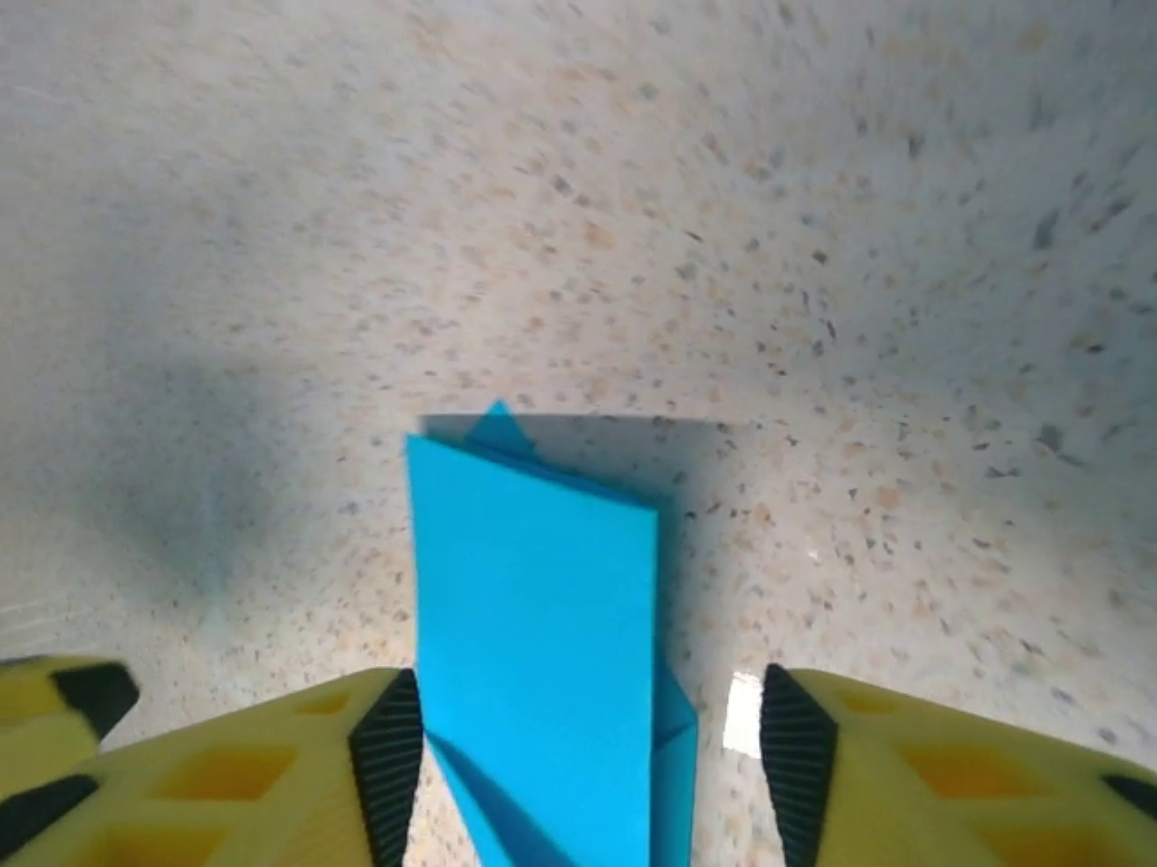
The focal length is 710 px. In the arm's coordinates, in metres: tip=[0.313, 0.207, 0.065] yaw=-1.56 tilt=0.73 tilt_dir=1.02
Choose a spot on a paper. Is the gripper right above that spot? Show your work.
Paper: pixel (534, 633)
Going straight down, the gripper lands at: (777, 588)
Gap right in the picture ≈ -0.058 m
Gap up in the picture ≈ -0.019 m
Picture right, in the arm's axes = (cos(yaw), sin(yaw)) = (cos(-1.56), sin(-1.56)) = (0.011, -1.000)
Picture up, in the arm's axes = (-sin(yaw), cos(yaw)) = (1.000, 0.011)
Move = gap right × picture right + gap up × picture up = -0.058 × (0.011, -1.000) + (-0.019) × (1.000, 0.011) = (-0.020, 0.058) m
Target = tip + move = (0.313, 0.207) + (-0.020, 0.058) = (0.293, 0.265) m
Distance to move = √((-0.020)² + 0.058²) = 0.061 m
Lined up (within 0.02 m)? 0.061 ≥ 0.02, so no
